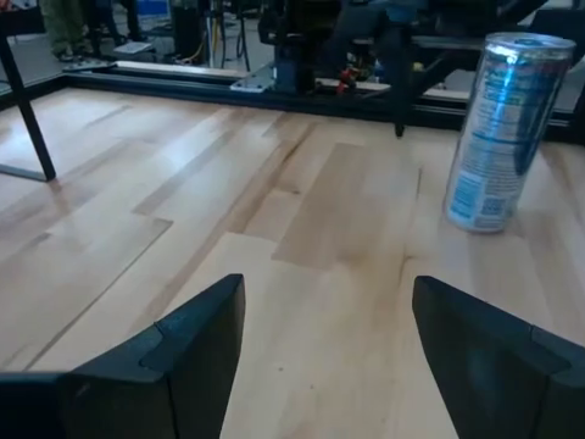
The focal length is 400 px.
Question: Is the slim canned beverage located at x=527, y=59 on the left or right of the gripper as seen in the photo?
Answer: right

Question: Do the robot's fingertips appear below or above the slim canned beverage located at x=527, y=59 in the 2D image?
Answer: below

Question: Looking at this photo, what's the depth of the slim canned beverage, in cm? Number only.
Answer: 23.6

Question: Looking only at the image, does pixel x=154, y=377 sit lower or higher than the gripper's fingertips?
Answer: lower

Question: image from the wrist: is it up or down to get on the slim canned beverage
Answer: up

